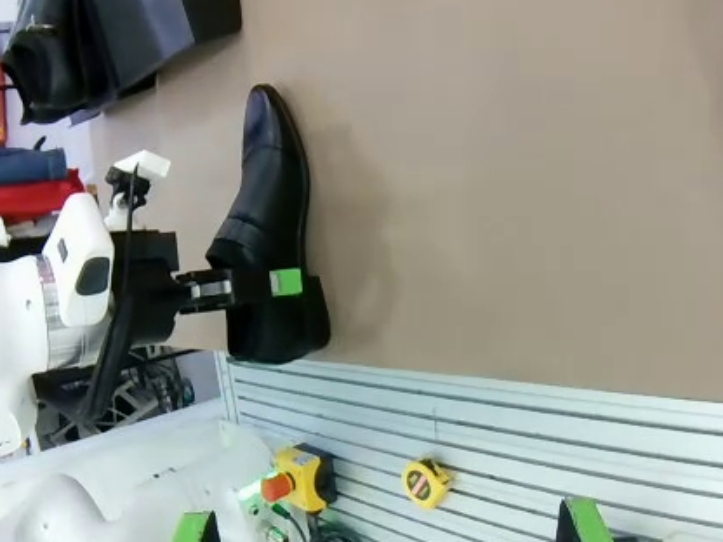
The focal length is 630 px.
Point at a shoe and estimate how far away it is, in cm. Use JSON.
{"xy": [261, 235], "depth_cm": 56.4}
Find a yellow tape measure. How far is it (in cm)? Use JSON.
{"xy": [426, 482], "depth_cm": 75.8}
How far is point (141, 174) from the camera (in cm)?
44.7
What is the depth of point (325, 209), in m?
0.591
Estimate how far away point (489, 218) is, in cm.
46.1
